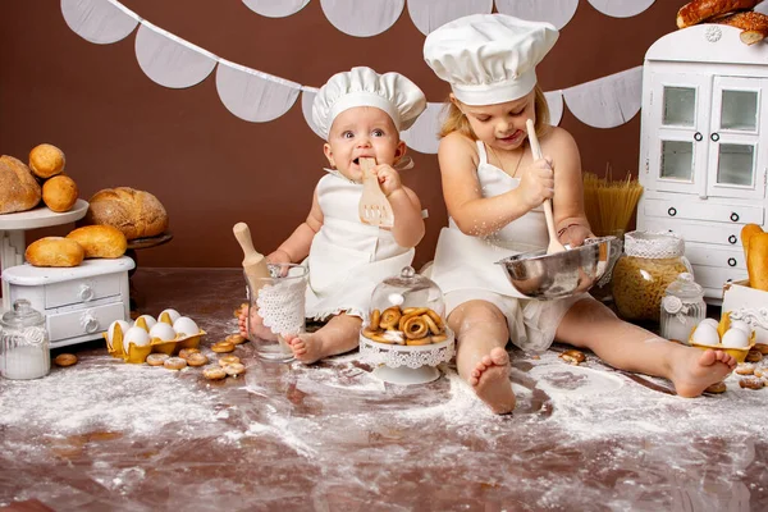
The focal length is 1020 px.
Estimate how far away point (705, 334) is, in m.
1.931
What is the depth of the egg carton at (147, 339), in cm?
197.4
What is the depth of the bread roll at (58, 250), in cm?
197.9
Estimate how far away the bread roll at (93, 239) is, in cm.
204.7
